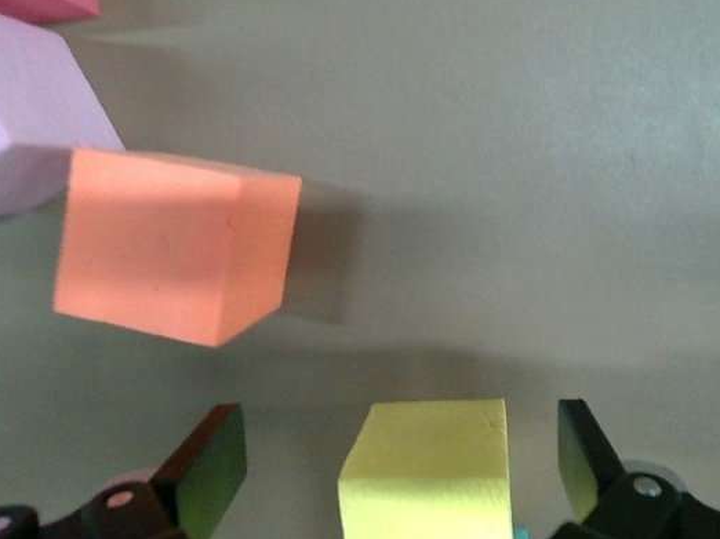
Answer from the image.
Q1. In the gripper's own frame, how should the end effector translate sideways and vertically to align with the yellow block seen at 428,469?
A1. right by 0.8 centimeters / down by 2.6 centimeters

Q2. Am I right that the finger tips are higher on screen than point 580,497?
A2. yes

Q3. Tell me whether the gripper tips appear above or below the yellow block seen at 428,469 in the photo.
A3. above

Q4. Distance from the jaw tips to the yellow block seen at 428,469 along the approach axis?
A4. 1.0 centimeters

